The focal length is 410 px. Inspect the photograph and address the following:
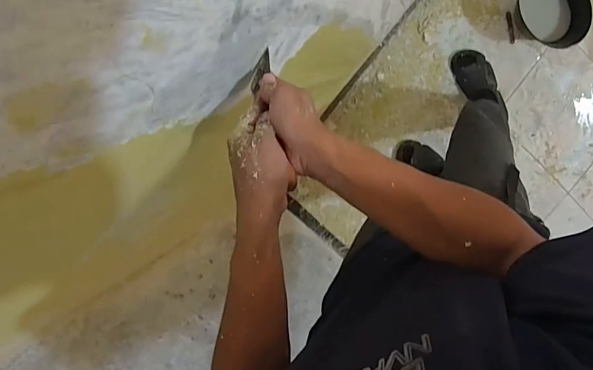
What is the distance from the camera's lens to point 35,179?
283 mm

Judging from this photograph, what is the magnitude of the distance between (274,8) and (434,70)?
37.23 inches

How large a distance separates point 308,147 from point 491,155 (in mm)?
390

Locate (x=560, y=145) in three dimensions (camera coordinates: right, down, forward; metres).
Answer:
(0.876, -0.107, 1.146)

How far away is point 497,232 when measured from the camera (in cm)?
34.4

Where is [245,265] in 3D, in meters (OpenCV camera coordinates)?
(-0.049, 0.081, 0.400)

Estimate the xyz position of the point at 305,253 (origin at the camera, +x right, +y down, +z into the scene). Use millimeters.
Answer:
(29, 209, 1244)

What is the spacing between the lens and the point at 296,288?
108.9cm

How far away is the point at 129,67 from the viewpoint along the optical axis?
0.924ft

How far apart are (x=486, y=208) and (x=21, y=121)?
38.7 centimetres

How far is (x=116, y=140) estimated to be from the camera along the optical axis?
1.163 ft

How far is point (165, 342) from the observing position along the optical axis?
0.73m

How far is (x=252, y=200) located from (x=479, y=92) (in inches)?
39.82

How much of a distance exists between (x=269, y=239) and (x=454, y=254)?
0.591ft

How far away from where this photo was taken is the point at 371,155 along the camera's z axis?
1.282 ft

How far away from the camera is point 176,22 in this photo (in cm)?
28.7

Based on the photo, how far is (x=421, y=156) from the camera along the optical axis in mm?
1280
